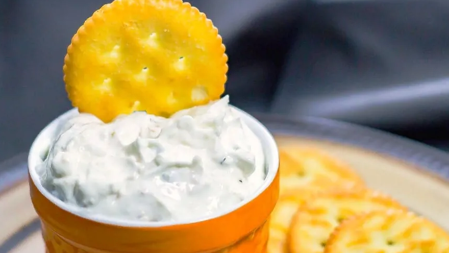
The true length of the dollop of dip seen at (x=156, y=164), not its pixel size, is 2.5 in.
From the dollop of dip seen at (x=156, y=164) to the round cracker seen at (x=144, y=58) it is 1.6 in.
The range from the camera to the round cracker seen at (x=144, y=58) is 12.5 in.
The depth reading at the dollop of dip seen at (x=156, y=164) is 11.5 in.
